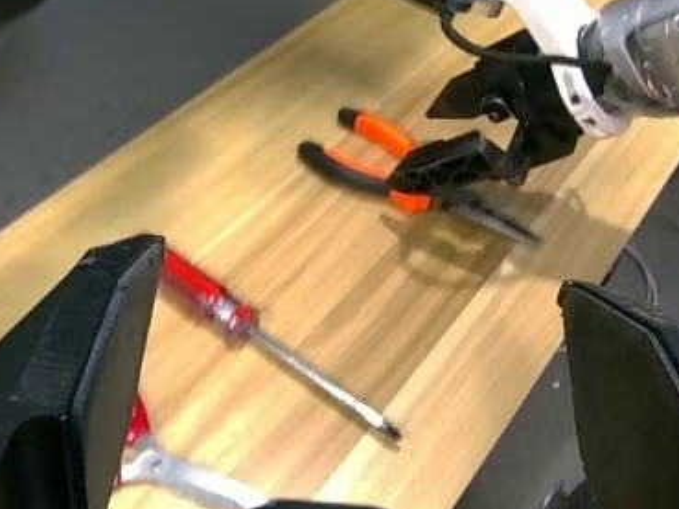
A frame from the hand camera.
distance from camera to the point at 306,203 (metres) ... 0.44
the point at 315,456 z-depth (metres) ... 0.35
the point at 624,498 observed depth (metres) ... 0.10
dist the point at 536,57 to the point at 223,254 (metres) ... 0.20
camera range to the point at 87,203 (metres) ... 0.44
